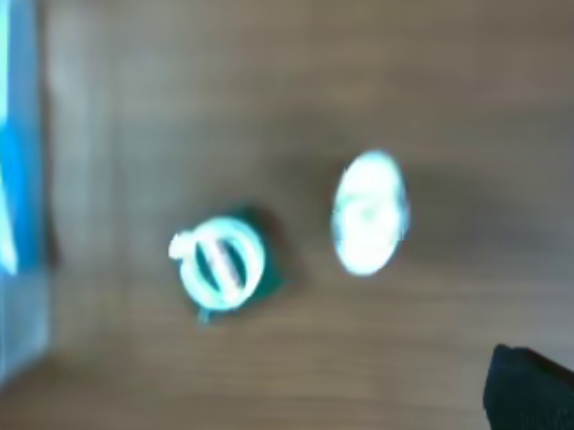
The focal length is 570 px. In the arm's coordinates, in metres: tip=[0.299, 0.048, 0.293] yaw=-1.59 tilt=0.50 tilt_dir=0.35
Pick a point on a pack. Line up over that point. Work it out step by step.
Pack: at (220, 265)
Going straight down, the gripper lands at: (316, 227)
Offset right in the picture ≈ -0.063 m
Offset up in the picture ≈ -0.025 m
Picture right, in the arm's axes = (cos(yaw), sin(yaw)) = (cos(-1.59), sin(-1.59)) = (-0.019, -1.000)
Picture up, in the arm's axes = (-sin(yaw), cos(yaw)) = (1.000, -0.019)
Move = offset right × picture right + offset up × picture up = -0.063 × (-0.019, -1.000) + (-0.025) × (1.000, -0.019) = (-0.024, 0.063) m
Target = tip + move = (0.299, 0.048) + (-0.024, 0.063) = (0.275, 0.111) m
Length of the move = √((-0.024)² + 0.063²) = 0.067 m
Lined up to begin with (within 0.02 m)? 0.067 ≥ 0.02, so no
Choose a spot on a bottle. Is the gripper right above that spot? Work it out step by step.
Bottle: at (369, 213)
Going straight down, the gripper lands at: (316, 227)
Offset right in the picture ≈ 0.032 m
Offset up in the picture ≈ 0.017 m
Picture right, in the arm's axes = (cos(yaw), sin(yaw)) = (cos(-1.59), sin(-1.59)) = (-0.019, -1.000)
Picture up, in the arm's axes = (-sin(yaw), cos(yaw)) = (1.000, -0.019)
Move = offset right × picture right + offset up × picture up = 0.032 × (-0.019, -1.000) + 0.017 × (1.000, -0.019) = (0.016, -0.032) m
Target = tip + move = (0.299, 0.048) + (0.016, -0.032) = (0.315, 0.016) m
Length of the move = √(0.016² + (-0.032)²) = 0.036 m
Lined up (within 0.02 m)? 0.036 ≥ 0.02, so no
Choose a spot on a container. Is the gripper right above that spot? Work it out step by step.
Container: at (14, 322)
Going straight down, the gripper lands at: (316, 227)
Offset right in the picture ≈ -0.236 m
Offset up in the picture ≈ -0.080 m
Picture right, in the arm's axes = (cos(yaw), sin(yaw)) = (cos(-1.59), sin(-1.59)) = (-0.019, -1.000)
Picture up, in the arm's axes = (-sin(yaw), cos(yaw)) = (1.000, -0.019)
Move = offset right × picture right + offset up × picture up = -0.236 × (-0.019, -1.000) + (-0.080) × (1.000, -0.019) = (-0.076, 0.238) m
Target = tip + move = (0.299, 0.048) + (-0.076, 0.238) = (0.223, 0.286) m
Length of the move = √((-0.076)² + 0.238²) = 0.250 m
Lined up (within 0.02 m)? 0.250 ≥ 0.02, so no
